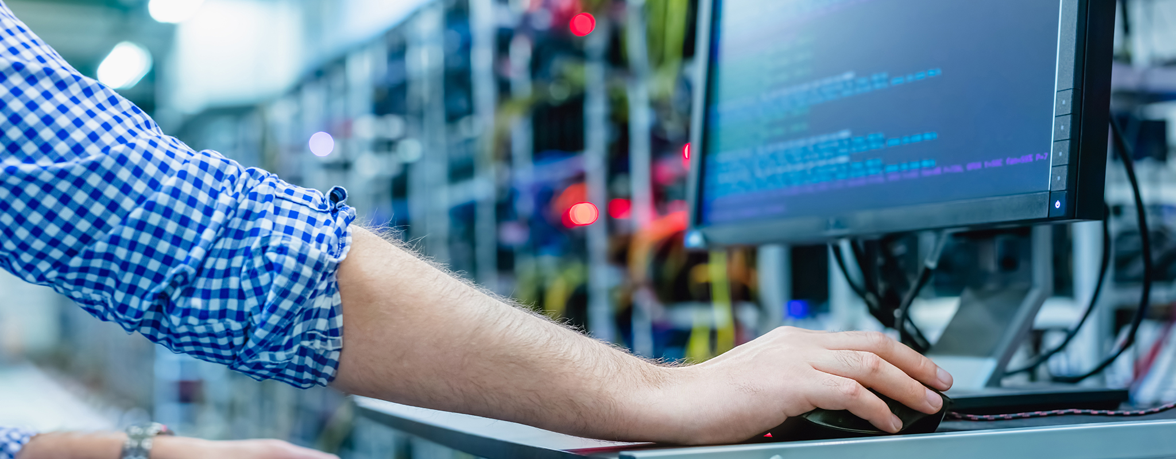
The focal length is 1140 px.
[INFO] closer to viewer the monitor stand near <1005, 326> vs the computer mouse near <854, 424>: the computer mouse
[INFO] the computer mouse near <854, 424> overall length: 4 inches
